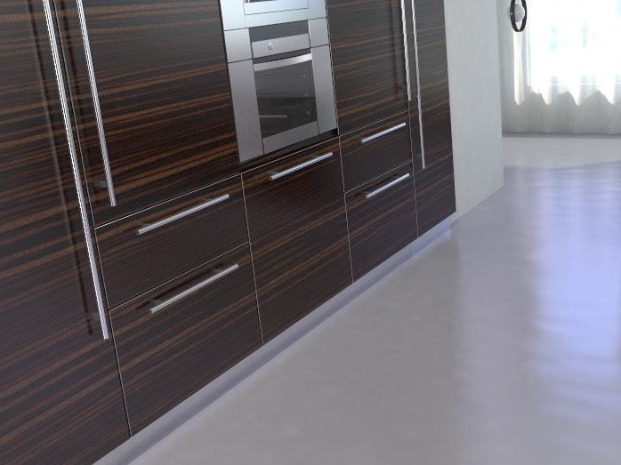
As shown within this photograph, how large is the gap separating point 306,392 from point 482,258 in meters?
1.76

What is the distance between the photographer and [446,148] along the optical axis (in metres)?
5.09

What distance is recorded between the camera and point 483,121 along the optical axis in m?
5.77

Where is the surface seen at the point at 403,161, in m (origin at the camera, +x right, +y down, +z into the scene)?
(0.55, -0.42, 4.60)

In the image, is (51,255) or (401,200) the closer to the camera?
(51,255)

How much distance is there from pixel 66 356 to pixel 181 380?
1.94 feet

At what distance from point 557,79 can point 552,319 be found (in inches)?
187

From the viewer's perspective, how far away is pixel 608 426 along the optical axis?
9.28 feet

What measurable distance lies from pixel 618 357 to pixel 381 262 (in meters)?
1.51

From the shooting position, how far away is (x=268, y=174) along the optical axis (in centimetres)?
351

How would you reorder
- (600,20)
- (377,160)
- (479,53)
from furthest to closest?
1. (600,20)
2. (479,53)
3. (377,160)

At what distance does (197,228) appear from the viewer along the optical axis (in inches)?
124

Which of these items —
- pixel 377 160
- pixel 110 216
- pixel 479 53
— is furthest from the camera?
pixel 479 53

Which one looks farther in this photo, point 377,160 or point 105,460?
point 377,160

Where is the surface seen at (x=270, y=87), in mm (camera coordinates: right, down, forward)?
(-178, -641, 3476)

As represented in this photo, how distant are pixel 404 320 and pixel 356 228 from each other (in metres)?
0.58

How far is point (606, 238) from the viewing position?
4751mm

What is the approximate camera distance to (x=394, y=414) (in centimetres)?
308

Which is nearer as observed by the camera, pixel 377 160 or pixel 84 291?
pixel 84 291

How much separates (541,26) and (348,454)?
20.0 ft

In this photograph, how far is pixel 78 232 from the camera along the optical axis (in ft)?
8.78

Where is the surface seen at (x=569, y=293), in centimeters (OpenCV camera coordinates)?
(133, 32, 401)

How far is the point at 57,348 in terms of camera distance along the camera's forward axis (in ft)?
8.68
